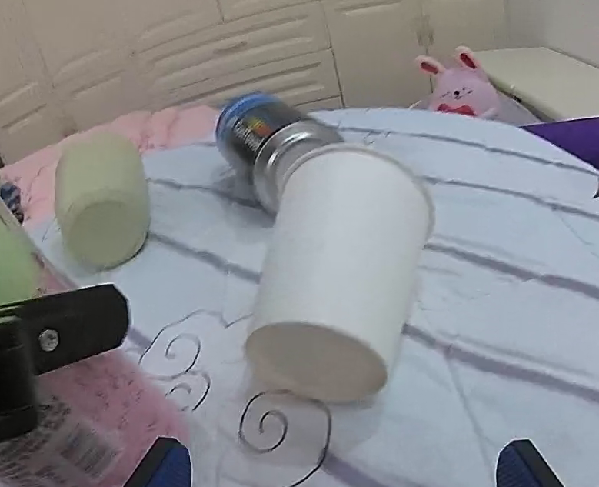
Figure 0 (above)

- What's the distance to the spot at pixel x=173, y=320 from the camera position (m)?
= 0.248
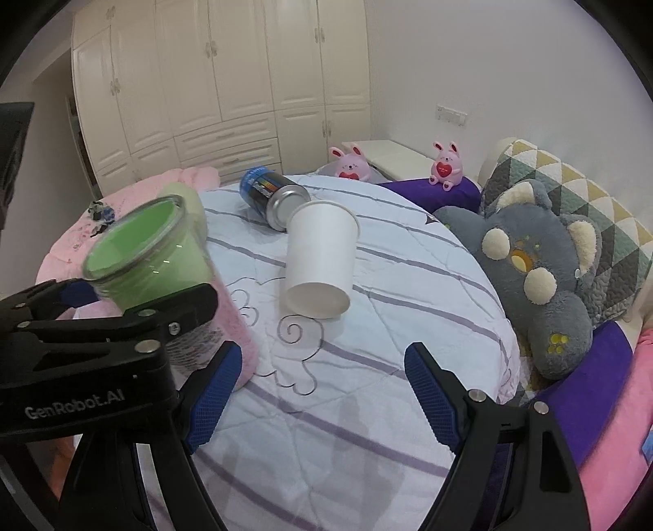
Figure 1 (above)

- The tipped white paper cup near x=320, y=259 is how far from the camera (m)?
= 0.193
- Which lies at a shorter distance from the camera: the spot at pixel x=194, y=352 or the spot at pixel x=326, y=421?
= spot at pixel x=194, y=352
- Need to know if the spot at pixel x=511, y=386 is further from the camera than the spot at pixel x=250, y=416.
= yes
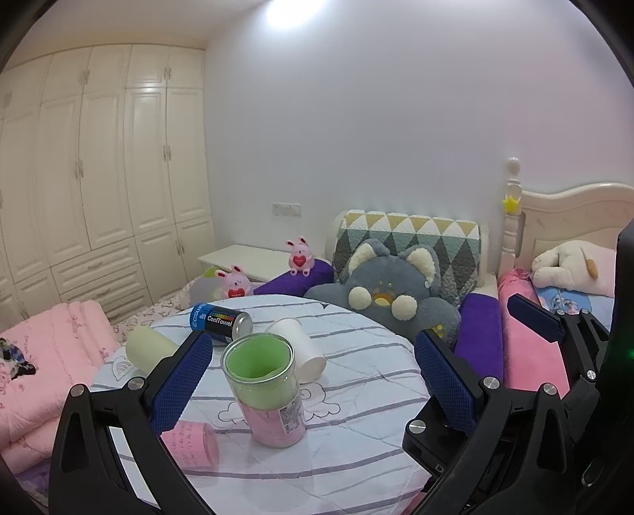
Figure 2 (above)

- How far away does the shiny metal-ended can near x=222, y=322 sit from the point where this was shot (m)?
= 0.394
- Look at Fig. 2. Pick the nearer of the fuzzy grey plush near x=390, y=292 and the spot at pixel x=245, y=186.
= fuzzy grey plush near x=390, y=292
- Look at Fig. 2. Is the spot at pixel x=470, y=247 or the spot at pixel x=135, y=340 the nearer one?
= spot at pixel x=135, y=340
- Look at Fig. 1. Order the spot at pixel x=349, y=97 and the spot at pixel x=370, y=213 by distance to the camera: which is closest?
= spot at pixel x=370, y=213
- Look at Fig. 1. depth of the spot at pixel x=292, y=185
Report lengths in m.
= 0.291
